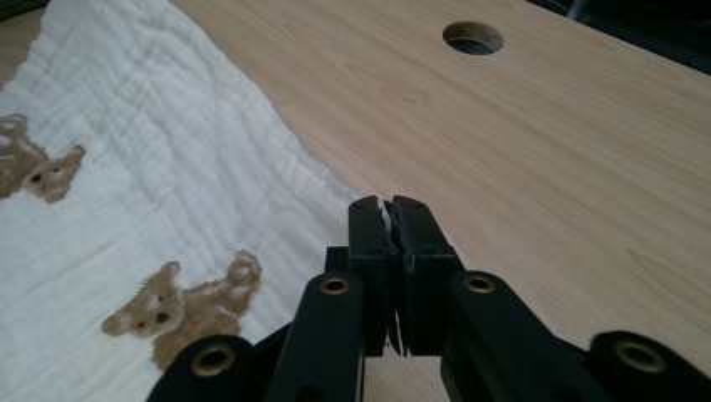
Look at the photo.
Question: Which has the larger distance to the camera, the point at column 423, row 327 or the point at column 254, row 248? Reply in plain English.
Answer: Of the point at column 423, row 327 and the point at column 254, row 248, the camera is farther from the point at column 254, row 248.

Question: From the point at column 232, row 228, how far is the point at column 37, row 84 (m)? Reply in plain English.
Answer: The point at column 232, row 228 and the point at column 37, row 84 are 0.200 meters apart.

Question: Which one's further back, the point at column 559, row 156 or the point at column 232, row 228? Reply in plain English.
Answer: Of the two, the point at column 559, row 156 and the point at column 232, row 228, the farther is the point at column 559, row 156.

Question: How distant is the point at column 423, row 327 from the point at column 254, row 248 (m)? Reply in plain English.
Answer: The Euclidean distance from the point at column 254, row 248 to the point at column 423, row 327 measures 0.131 meters.

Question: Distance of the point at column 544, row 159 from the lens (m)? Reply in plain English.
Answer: The point at column 544, row 159 is at a depth of 0.226 meters.

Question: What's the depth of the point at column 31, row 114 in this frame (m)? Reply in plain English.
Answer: The point at column 31, row 114 is at a depth of 0.241 meters.

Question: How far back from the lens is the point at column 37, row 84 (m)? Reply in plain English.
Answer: From where the picture was taken, the point at column 37, row 84 is about 0.259 meters away.

